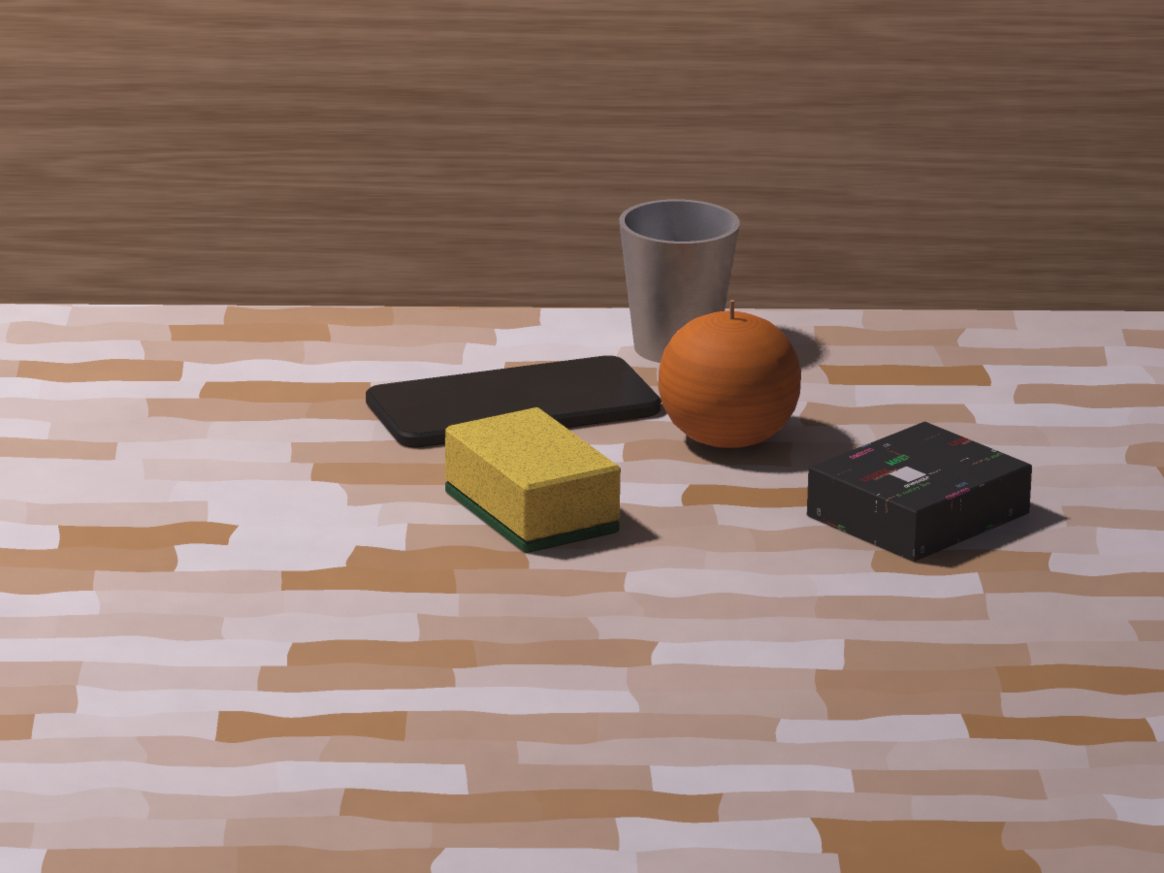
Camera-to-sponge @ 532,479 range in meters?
2.64 m
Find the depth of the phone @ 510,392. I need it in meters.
2.82 m
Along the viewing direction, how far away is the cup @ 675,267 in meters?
2.84 m
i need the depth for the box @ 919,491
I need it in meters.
2.66 m
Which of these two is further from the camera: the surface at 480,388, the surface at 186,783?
the surface at 480,388
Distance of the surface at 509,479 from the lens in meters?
2.65 m
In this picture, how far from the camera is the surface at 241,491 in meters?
2.71 m
